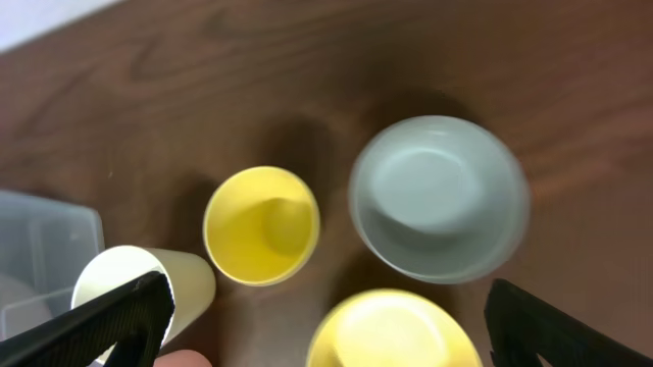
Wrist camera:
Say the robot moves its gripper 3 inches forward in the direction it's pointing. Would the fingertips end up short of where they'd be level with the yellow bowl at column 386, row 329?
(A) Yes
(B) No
A
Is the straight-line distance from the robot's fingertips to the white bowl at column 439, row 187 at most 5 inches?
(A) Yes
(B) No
B
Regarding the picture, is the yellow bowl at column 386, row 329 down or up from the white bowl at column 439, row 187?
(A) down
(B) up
A
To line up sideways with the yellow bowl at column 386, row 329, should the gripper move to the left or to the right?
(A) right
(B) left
A
